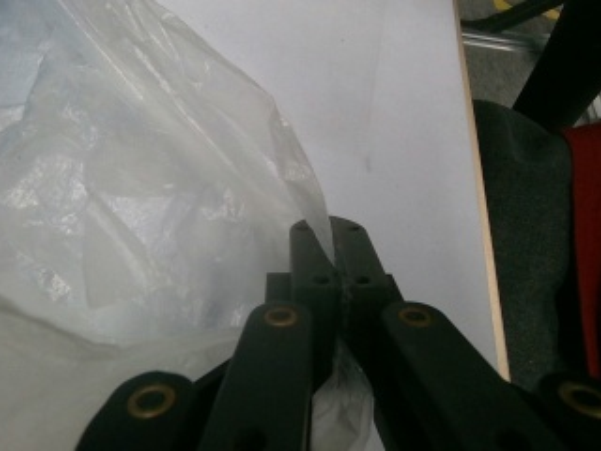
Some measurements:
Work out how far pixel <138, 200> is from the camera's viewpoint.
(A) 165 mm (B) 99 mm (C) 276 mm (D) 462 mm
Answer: (B) 99 mm
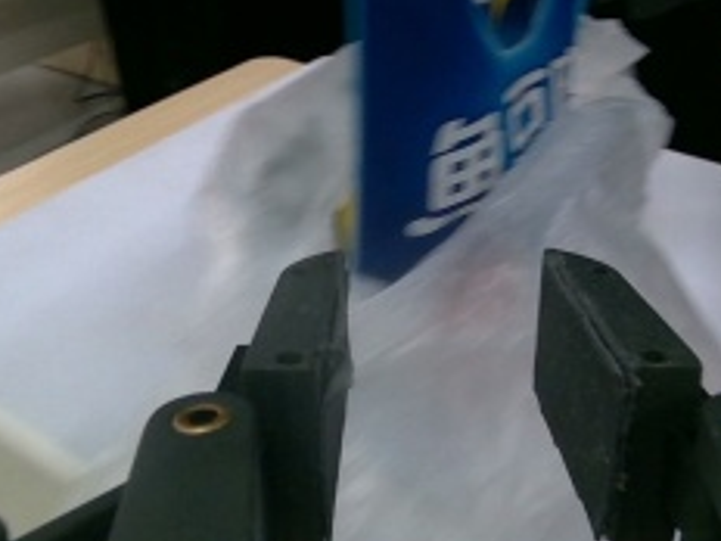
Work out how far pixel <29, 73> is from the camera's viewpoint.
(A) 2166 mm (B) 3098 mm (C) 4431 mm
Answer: (A) 2166 mm
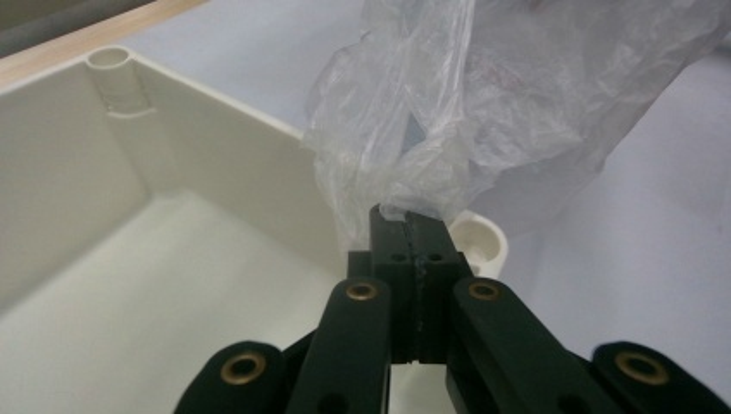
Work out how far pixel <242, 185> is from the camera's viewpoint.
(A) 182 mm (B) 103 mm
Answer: (A) 182 mm
